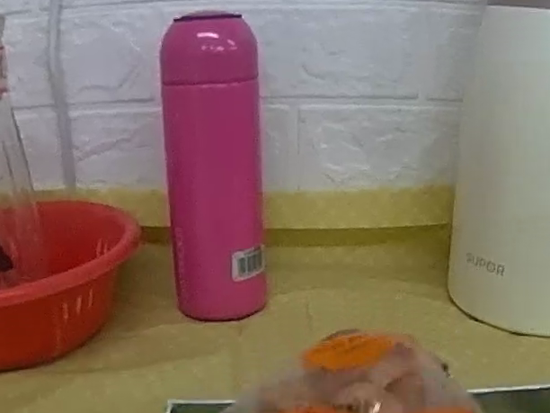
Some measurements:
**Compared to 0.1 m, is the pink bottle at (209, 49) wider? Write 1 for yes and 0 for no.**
0

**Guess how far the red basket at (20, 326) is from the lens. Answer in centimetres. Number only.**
35.4

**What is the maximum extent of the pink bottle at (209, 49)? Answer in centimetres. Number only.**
19.9

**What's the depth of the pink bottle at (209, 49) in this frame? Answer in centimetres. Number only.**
38.4

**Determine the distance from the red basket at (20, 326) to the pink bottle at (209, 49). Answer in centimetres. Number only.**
19.8

